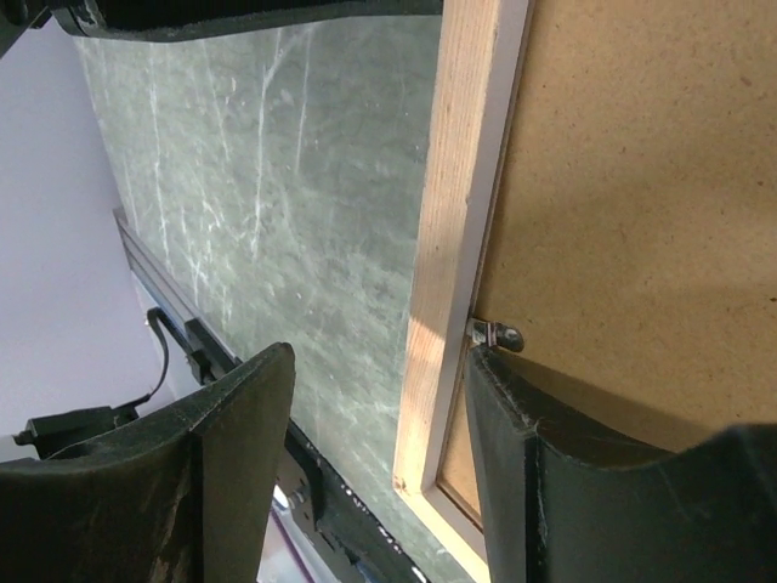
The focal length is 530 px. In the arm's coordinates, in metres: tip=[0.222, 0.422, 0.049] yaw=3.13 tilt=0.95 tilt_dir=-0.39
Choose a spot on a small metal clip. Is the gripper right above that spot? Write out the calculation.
Small metal clip: at (492, 334)
Where the gripper would land: (418, 337)
Gap right in the picture ≈ 0.021 m
Gap up in the picture ≈ 0.009 m
Picture right, in the arm's axes = (cos(yaw), sin(yaw)) = (cos(3.13), sin(3.13)) = (-1.000, 0.012)
Picture up, in the arm's axes = (-sin(yaw), cos(yaw)) = (-0.012, -1.000)
Move = gap right × picture right + gap up × picture up = 0.021 × (-1.000, 0.012) + 0.009 × (-0.012, -1.000) = (-0.021, -0.009) m
Target = tip + move = (0.222, 0.422) + (-0.021, -0.009) = (0.201, 0.413) m
Length of the move = √((-0.021)² + (-0.009)²) = 0.023 m
Lined up (within 0.02 m)? 0.023 ≥ 0.02, so no
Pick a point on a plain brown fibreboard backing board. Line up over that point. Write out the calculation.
Plain brown fibreboard backing board: at (692, 278)
Where the gripper would land: (418, 337)
Gap right in the picture ≈ 0.063 m
Gap up in the picture ≈ 0.047 m
Picture right, in the arm's axes = (cos(yaw), sin(yaw)) = (cos(3.13), sin(3.13)) = (-1.000, 0.012)
Picture up, in the arm's axes = (-sin(yaw), cos(yaw)) = (-0.012, -1.000)
Move = gap right × picture right + gap up × picture up = 0.063 × (-1.000, 0.012) + 0.047 × (-0.012, -1.000) = (-0.064, -0.046) m
Target = tip + move = (0.222, 0.422) + (-0.064, -0.046) = (0.158, 0.376) m
Length of the move = √((-0.064)² + (-0.046)²) = 0.079 m
Already lined up (within 0.02 m)? 0.079 ≥ 0.02, so no
